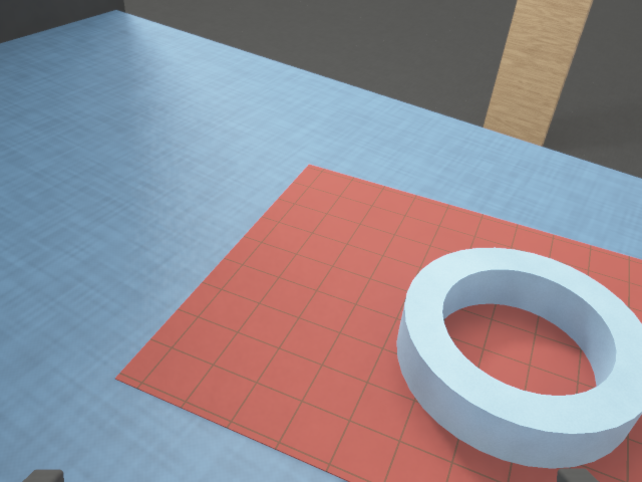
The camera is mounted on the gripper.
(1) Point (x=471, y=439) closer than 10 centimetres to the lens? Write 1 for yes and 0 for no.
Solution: 0
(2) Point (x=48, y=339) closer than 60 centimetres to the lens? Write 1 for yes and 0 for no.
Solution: 1
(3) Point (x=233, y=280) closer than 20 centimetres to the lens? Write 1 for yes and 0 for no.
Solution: 0
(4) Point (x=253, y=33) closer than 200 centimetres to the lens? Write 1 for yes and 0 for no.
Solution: 0
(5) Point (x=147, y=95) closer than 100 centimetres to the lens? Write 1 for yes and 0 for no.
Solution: 1
